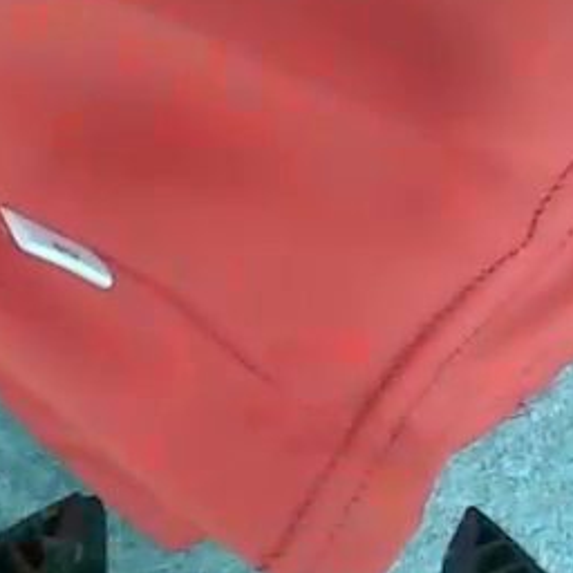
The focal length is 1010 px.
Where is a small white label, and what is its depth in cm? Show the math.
Position in the image: (32, 238)
Opposite edges: (7, 226), (110, 275)
Size in pixels = sqrt((110 - 7)^2 + (275 - 226)^2) = 114 px
Physical size: about 1.7 cm
Depth = focal length * physical size / size in pixels = 1010 * 1.7 / 114 = 15.1 cm
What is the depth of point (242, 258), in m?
0.167
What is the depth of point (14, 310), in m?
0.157
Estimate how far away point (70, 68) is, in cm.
14.9
